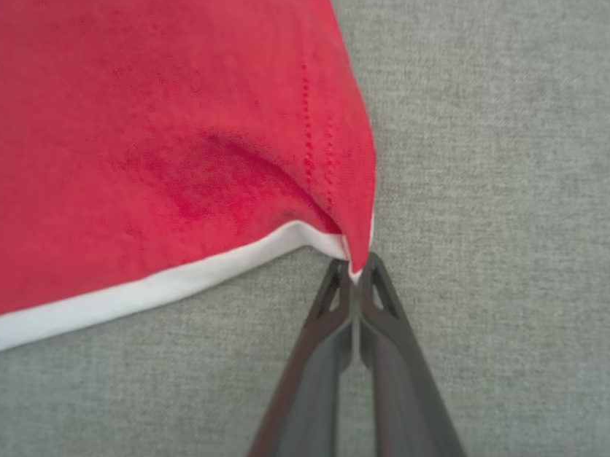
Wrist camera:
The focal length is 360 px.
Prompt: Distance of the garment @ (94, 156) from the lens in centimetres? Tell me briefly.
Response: 11.6 centimetres.

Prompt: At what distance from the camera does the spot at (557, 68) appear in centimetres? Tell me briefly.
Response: Maybe 11.3 centimetres.

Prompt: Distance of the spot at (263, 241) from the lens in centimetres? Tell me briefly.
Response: Somewhere near 10.6 centimetres.

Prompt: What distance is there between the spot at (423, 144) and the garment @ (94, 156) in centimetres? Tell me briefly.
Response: Close to 10.1 centimetres.

